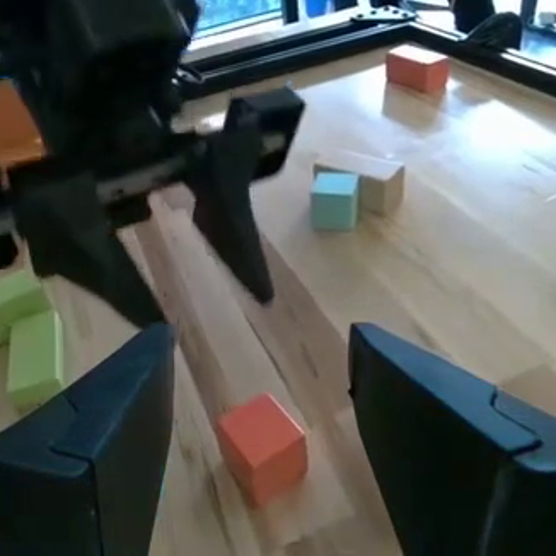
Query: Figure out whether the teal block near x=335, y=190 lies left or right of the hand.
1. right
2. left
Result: 1.
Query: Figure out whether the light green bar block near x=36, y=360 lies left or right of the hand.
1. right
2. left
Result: 2.
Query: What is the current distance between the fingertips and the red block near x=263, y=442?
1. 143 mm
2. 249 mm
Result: 1.
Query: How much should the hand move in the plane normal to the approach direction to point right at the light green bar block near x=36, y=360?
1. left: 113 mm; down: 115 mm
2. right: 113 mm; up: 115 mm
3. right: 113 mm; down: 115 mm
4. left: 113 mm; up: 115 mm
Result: 1.
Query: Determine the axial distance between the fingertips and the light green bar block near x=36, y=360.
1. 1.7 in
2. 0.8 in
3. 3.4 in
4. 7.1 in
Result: 4.
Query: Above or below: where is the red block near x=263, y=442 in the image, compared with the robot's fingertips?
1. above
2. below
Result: 2.
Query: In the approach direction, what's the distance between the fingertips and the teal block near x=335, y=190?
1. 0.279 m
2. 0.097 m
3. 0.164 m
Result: 1.
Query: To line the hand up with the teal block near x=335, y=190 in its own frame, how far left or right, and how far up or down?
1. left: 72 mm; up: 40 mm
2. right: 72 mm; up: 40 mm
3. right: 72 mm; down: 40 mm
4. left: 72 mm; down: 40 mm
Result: 3.
